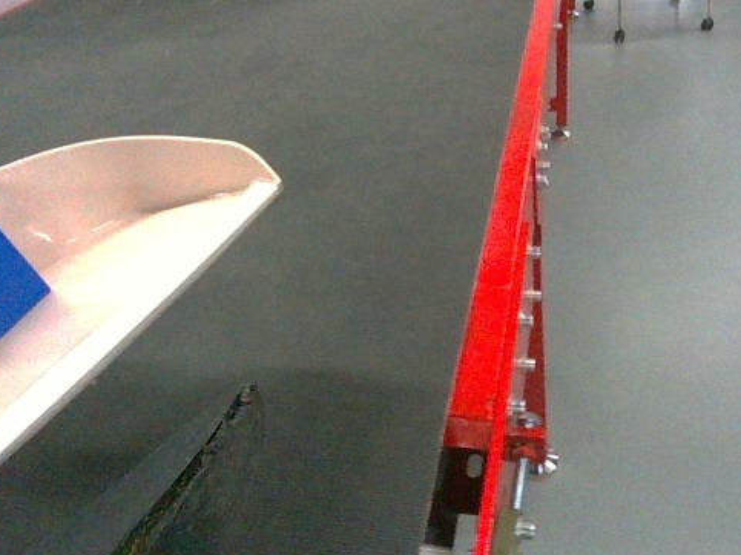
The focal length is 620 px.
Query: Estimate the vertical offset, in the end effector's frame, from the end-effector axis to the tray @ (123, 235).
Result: Down by 11.7 cm.
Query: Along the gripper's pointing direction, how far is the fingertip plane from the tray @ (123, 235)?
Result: Approx. 25.8 cm.
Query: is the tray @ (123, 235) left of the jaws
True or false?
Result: true
